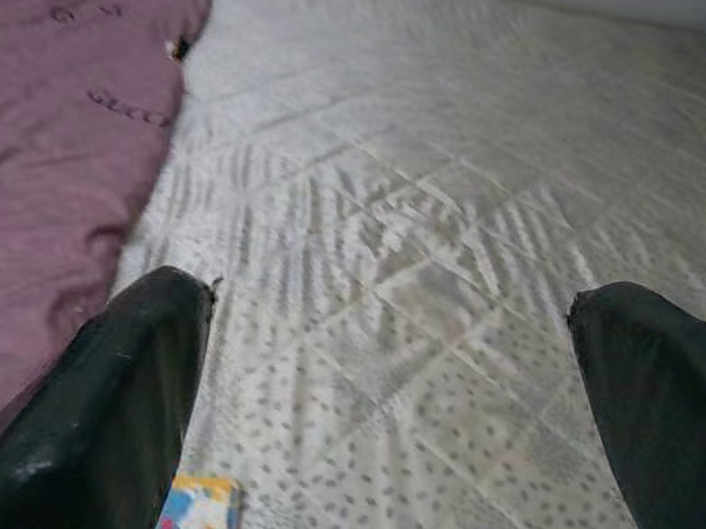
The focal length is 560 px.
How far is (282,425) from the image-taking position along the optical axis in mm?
437

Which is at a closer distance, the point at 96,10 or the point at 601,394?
the point at 601,394

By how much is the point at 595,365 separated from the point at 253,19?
1.00 meters

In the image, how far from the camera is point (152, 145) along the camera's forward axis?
63.1 cm

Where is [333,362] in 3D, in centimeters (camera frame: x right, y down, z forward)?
(-1.8, 8.7, 48.7)

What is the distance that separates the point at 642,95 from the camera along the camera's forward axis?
3.508 feet

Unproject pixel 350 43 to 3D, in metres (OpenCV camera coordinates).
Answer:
(-0.004, -0.383, 0.972)

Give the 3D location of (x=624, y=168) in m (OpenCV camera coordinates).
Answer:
(0.408, -0.144, 0.844)

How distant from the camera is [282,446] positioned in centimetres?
42.5

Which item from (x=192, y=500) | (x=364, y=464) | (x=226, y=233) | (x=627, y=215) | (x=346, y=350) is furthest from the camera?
(x=627, y=215)

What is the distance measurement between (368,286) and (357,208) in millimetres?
122

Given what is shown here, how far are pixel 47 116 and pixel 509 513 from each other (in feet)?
2.00

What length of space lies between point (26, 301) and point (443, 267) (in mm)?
394

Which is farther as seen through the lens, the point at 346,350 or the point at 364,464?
the point at 346,350

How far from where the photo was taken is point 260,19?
97.0 centimetres

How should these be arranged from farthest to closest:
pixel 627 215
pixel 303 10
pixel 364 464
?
1. pixel 303 10
2. pixel 627 215
3. pixel 364 464

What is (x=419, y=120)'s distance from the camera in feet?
2.69

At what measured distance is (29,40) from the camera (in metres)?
0.73

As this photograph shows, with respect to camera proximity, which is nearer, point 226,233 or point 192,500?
point 192,500

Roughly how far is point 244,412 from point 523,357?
0.878 ft

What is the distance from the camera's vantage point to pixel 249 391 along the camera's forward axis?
0.45m

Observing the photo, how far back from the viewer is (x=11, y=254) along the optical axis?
0.47 metres

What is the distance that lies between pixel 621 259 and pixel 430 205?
24.0 cm
